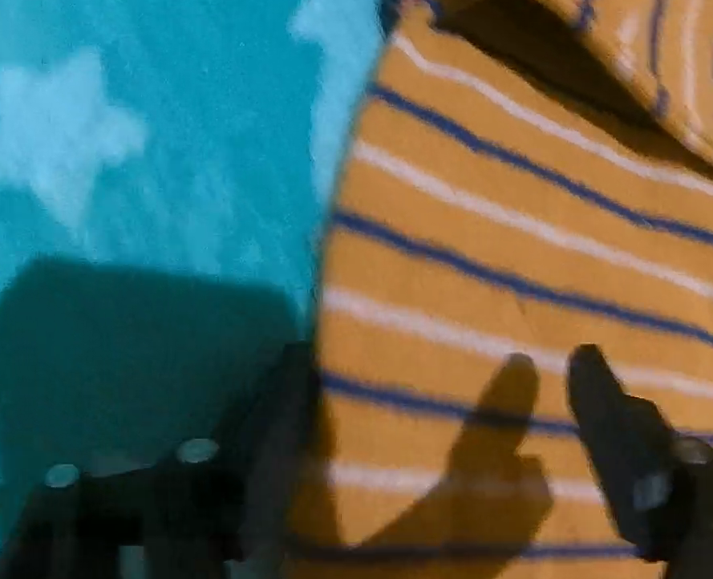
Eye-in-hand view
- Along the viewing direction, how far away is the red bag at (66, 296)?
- I don't see any red bag in this image.
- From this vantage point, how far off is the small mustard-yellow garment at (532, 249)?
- That's 14 cm.
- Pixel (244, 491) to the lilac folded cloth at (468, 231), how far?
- The camera can't see the lilac folded cloth from here.
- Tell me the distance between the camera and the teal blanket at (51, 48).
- About 12 cm.
